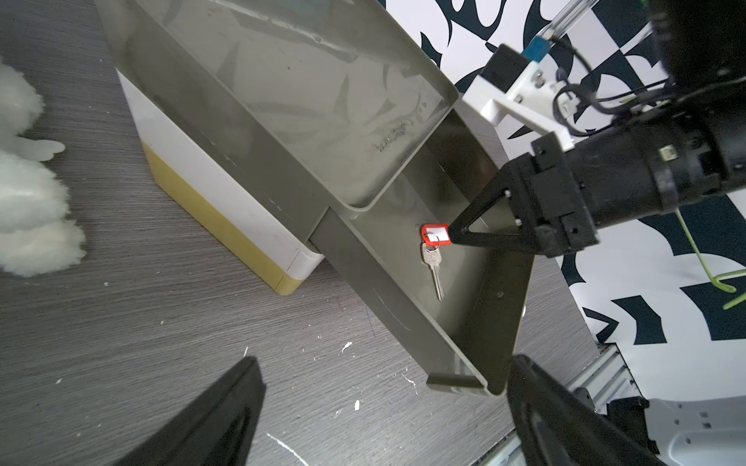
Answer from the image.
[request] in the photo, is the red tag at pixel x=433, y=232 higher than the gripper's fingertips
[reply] Yes.
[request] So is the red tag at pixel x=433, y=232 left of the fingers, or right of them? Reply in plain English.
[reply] With the gripper as reference, the red tag at pixel x=433, y=232 sits to the right.
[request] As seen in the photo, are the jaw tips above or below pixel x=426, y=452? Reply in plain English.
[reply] The jaw tips appear above pixel x=426, y=452 in the photo.
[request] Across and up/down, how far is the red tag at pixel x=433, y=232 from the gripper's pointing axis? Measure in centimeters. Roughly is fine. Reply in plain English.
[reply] To line the gripper up with the red tag at pixel x=433, y=232 in its own frame, it should move 5 centimetres to the right and 4 centimetres down.
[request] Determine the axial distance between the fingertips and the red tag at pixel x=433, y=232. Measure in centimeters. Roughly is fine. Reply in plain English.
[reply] Projected onto the approach axis, the distance from the fingertips to the red tag at pixel x=433, y=232 comes to 17 centimetres.
